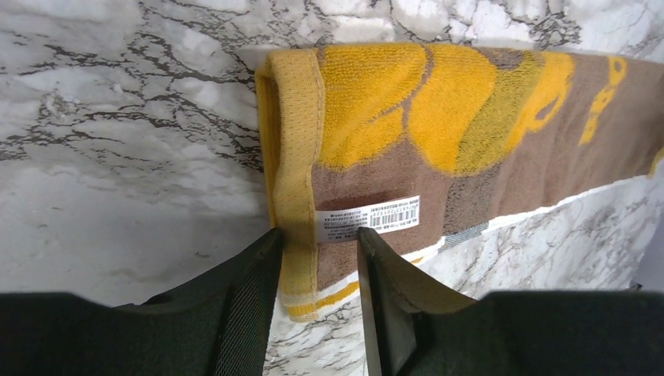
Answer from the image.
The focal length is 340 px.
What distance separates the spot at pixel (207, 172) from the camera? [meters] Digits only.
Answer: 0.126
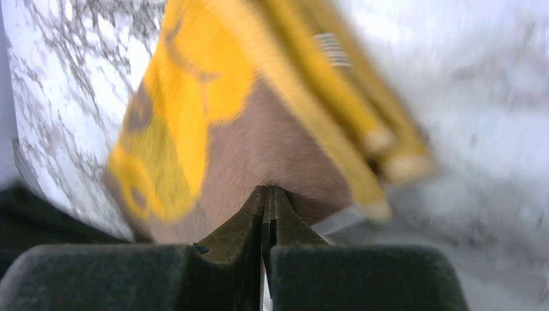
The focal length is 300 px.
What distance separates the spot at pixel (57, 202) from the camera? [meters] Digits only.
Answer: 0.495
